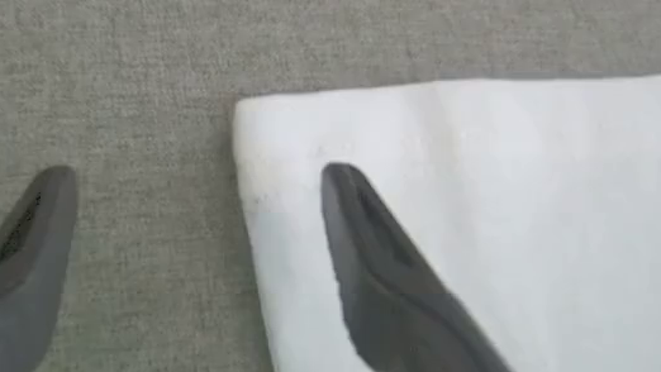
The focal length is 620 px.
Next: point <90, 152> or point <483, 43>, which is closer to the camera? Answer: Point <90, 152>.
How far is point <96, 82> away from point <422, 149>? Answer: 0.073 m.
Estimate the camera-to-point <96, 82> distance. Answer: 0.118 m.
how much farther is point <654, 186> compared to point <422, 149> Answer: 0.029 m.
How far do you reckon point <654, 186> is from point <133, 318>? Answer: 0.132 m.
